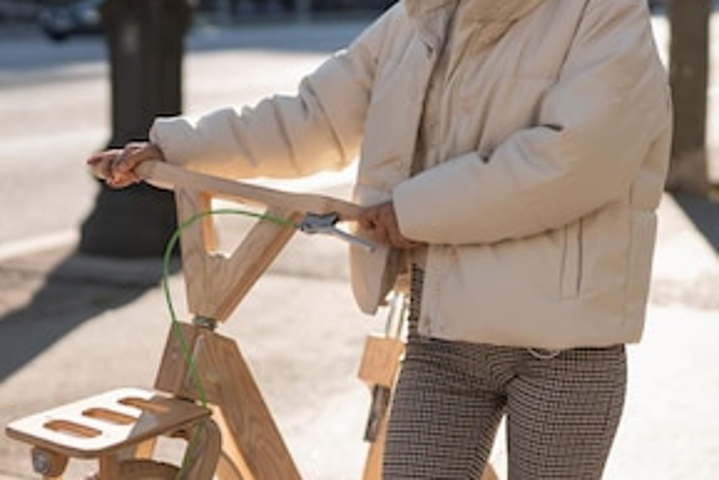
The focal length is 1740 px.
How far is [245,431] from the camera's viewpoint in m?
3.18

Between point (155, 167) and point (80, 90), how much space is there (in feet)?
62.8

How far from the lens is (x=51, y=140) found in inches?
634

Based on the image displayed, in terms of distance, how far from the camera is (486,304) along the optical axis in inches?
113

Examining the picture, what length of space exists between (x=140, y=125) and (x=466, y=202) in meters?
6.97

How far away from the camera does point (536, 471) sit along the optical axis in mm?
2997

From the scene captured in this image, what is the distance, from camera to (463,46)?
298cm

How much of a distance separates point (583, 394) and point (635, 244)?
0.27 meters

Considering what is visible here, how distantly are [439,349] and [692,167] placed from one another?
9.10 m

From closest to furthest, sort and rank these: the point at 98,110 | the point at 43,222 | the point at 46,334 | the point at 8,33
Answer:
the point at 46,334 < the point at 43,222 < the point at 98,110 < the point at 8,33

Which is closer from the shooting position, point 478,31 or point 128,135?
point 478,31

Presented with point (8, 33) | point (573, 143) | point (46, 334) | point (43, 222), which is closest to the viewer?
point (573, 143)

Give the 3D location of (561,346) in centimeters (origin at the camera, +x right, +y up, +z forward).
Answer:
(33, -17, 286)

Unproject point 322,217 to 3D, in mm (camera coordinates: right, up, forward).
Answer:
(-64, 39, 2988)

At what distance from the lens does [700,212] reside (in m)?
11.1

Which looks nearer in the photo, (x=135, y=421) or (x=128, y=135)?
(x=135, y=421)

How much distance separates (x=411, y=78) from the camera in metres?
3.03

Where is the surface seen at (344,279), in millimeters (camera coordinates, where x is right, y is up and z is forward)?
(-76, -201, 8831)

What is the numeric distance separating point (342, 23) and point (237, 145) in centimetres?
5262

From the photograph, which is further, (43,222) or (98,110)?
(98,110)

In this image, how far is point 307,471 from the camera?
548 cm

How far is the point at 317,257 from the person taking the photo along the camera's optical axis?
942cm

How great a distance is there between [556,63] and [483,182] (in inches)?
10.1
